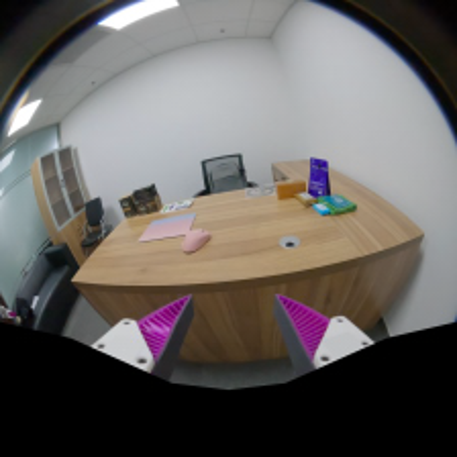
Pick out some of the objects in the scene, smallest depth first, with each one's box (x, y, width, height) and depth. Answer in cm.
1. pink mouse: [182, 229, 30, 24], 61.7 cm
2. green snack package: [318, 194, 39, 20], 65.1 cm
3. purple box: [308, 157, 23, 41], 76.0 cm
4. pink laptop: [139, 214, 57, 29], 80.4 cm
5. orange box: [275, 180, 31, 20], 83.0 cm
6. black office chair: [194, 155, 63, 43], 163.5 cm
7. black office chair: [82, 198, 30, 59], 218.5 cm

